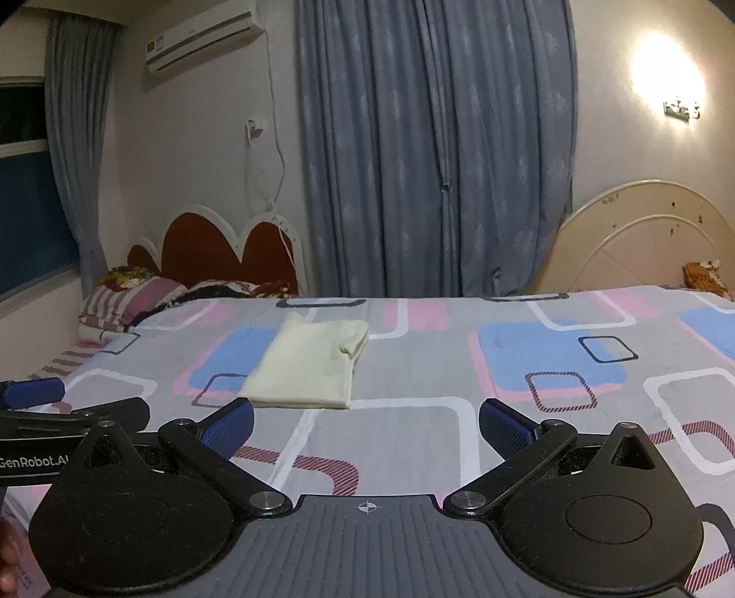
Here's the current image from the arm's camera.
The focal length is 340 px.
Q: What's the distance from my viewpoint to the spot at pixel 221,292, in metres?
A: 1.42 metres
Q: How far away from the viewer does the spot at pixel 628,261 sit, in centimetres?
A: 147 centimetres
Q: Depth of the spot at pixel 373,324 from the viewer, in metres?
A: 0.76 metres
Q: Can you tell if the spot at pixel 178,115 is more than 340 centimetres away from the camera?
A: no
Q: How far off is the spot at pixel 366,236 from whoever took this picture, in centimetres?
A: 165 centimetres
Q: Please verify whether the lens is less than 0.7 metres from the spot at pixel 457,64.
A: no
